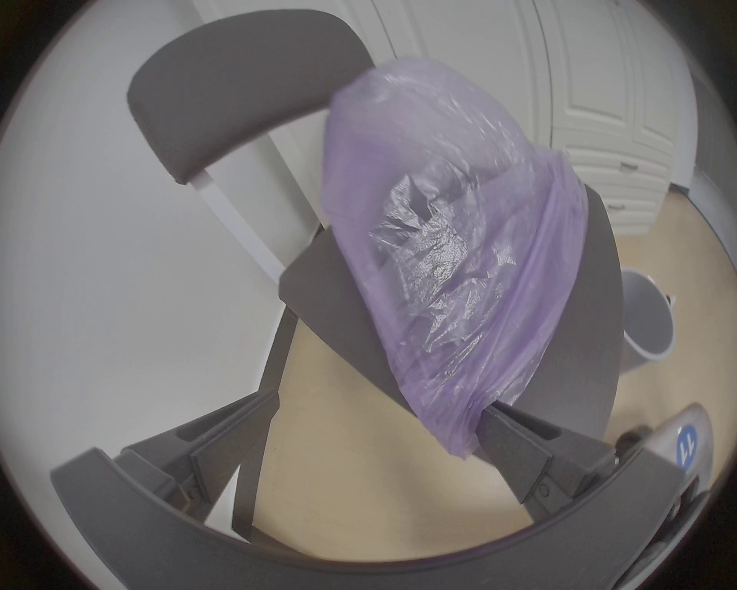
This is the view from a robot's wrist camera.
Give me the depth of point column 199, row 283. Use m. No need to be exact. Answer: 0.44 metres
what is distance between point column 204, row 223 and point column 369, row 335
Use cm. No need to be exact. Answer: 60 centimetres
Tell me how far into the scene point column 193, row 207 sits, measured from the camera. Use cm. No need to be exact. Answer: 41 centimetres
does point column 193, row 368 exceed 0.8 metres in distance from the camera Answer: Nope
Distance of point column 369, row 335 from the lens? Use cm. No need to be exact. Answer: 18 centimetres
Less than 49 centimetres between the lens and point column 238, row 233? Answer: Yep
